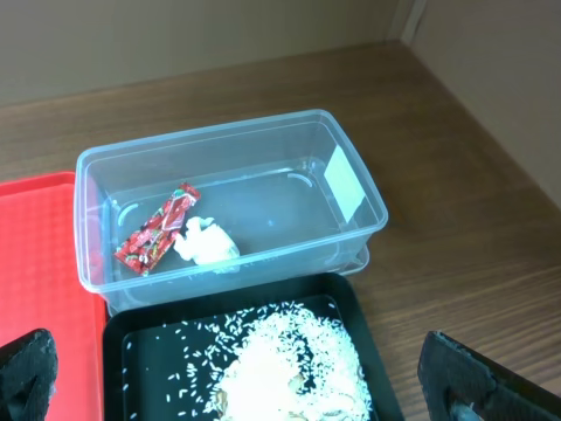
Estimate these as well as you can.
### For a straight-on approach to the black tray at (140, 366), what lateral and vertical repositioning does the gripper need first? (in meters)
Left 0.103 meters; down 0.246 meters

### What distance lies between the red wrapper and the tips of the gripper? (in meters)
0.383 meters

### Say the depth of the black tray. (in meters)
0.399 meters

